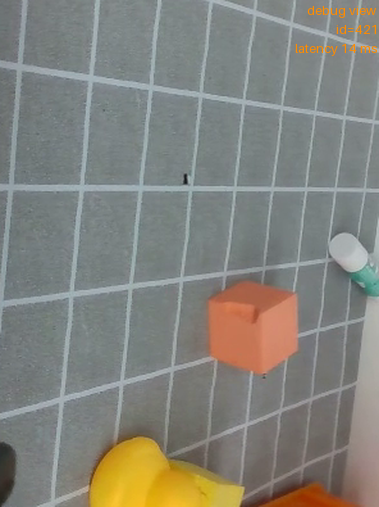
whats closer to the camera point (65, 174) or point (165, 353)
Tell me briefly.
Of point (65, 174) and point (165, 353), the camera is closer to point (65, 174).
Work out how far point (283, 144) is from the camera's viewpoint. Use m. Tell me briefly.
The distance between the lens and point (283, 144) is 0.482 metres.
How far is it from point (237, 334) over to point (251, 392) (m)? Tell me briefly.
The Euclidean distance from point (237, 334) to point (251, 392) measures 0.077 metres.
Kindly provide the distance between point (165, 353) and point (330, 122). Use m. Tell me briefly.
The direct distance between point (165, 353) and point (330, 122) works out to 0.204 metres.
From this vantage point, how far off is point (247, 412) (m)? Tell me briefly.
Along the camera's viewing axis, point (247, 412) is 0.504 metres out.
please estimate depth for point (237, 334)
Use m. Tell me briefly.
Seen from the camera, point (237, 334) lies at a depth of 0.440 metres.
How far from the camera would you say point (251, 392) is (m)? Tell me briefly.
The estimated depth of point (251, 392) from the camera is 0.503 metres.
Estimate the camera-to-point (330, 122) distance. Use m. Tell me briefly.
Relative to the camera, point (330, 122) sits at a depth of 0.524 metres.
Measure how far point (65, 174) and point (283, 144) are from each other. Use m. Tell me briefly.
The distance from point (65, 174) to point (283, 144) is 0.181 metres.
